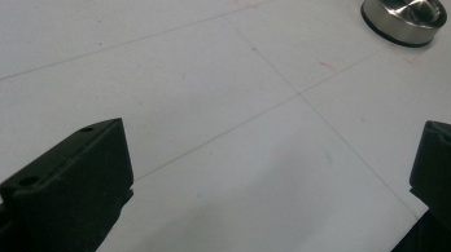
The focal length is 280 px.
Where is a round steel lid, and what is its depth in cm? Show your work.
Position in the image: (407, 21)
Edges: (367, 23), (443, 23)
Size in pixels = 443 - 367 = 76 px
Physical size ~ 6.5 cm
Distance from the camera = focal length * physical size / size in pixels = 280 * 6.5 / 76 = 23.9 cm
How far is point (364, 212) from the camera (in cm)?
16.1
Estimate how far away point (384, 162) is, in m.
0.183
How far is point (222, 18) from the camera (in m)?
0.219
